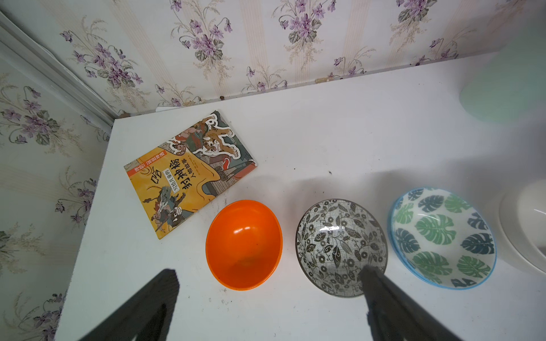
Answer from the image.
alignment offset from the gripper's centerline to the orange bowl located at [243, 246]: Left: 4 centimetres, down: 16 centimetres
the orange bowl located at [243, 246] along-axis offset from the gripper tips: 16 centimetres
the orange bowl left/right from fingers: Left: 4 centimetres
